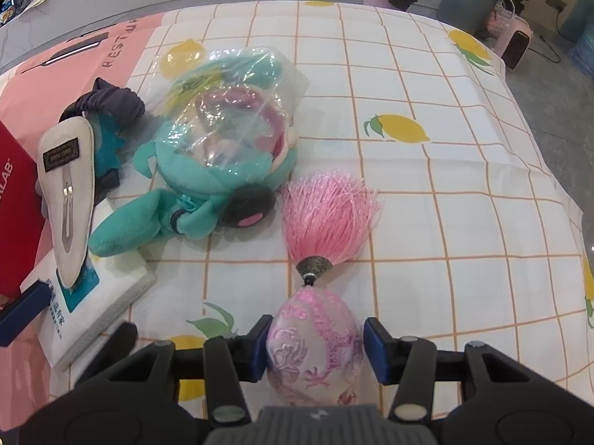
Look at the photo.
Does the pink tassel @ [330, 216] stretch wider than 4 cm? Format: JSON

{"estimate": true}

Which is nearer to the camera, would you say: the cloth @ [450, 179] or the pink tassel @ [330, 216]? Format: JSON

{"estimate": "pink tassel"}

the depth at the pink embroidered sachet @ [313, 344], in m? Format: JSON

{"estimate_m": 0.103}

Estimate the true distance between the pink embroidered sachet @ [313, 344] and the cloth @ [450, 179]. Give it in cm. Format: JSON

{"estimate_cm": 16.0}

